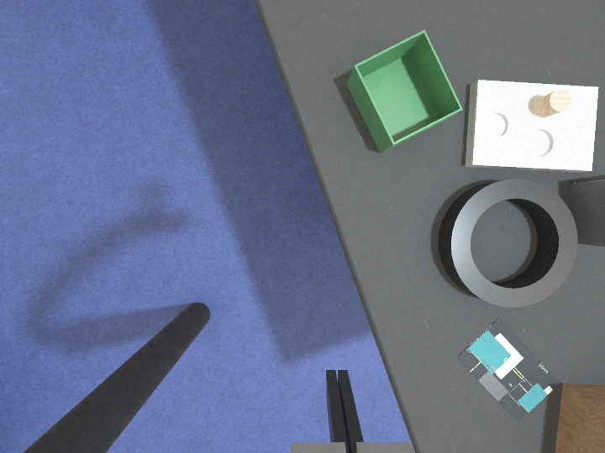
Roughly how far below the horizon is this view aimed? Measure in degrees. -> 87
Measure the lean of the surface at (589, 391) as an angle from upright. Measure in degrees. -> 0
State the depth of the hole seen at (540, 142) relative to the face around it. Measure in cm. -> 0.4
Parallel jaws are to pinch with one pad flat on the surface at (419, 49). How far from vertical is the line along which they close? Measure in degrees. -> 90
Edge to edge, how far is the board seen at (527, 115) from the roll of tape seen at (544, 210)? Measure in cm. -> 1.2
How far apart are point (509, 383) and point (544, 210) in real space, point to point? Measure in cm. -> 16.2
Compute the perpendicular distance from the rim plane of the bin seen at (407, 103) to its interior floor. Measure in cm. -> 3.4
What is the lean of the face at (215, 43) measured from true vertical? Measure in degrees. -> 90
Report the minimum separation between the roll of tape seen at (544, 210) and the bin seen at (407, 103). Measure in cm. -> 6.5
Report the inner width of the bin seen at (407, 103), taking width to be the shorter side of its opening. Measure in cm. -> 5.8
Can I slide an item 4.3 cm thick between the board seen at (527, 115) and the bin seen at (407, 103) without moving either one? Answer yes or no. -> no
